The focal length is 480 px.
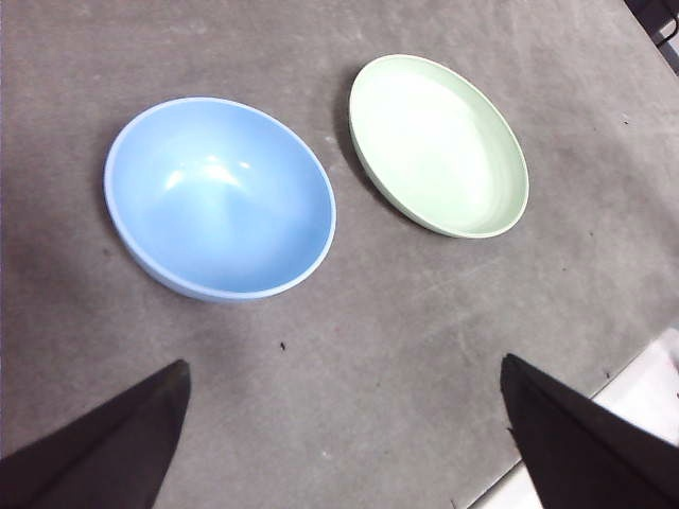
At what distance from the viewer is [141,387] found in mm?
105

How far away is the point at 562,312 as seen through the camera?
46.4 cm

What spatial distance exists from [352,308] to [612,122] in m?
0.538

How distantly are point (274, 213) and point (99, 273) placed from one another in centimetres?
11.7

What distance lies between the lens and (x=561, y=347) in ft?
1.455

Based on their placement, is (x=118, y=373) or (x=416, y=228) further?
(x=416, y=228)

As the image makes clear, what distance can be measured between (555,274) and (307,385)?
0.295 meters

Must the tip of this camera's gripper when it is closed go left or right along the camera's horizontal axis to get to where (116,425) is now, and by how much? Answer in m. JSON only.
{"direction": "left", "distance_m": 0.044}

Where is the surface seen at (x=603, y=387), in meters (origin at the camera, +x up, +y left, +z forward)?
(-0.122, -0.236, 0.447)

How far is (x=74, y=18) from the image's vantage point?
1.156 feet

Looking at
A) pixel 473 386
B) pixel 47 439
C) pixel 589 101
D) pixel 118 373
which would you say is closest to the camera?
pixel 47 439

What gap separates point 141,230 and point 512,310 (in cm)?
31.5

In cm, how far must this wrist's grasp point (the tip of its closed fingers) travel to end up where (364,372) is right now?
22.5

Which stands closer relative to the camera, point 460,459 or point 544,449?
point 544,449

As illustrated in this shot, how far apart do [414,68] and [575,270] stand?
0.265m

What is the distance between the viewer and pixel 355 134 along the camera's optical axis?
401mm

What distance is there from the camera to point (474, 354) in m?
0.393

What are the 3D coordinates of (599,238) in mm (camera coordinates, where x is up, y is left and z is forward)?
(19, -284, 546)

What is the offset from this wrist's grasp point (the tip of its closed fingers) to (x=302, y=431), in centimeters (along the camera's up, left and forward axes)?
(-8.1, 2.9, 18.1)

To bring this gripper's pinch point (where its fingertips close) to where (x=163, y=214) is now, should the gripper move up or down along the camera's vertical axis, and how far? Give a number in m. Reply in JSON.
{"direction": "up", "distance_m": 0.056}

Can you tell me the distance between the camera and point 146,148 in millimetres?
293

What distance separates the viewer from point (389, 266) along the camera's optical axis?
0.391 meters

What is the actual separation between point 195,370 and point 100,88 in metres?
0.209

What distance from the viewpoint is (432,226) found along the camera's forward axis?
1.336 feet

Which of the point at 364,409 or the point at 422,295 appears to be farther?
the point at 422,295

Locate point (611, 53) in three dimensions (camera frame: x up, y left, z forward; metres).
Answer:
(0.326, -0.426, 0.780)

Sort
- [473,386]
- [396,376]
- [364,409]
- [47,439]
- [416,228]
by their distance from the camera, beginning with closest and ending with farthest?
[47,439]
[364,409]
[396,376]
[473,386]
[416,228]
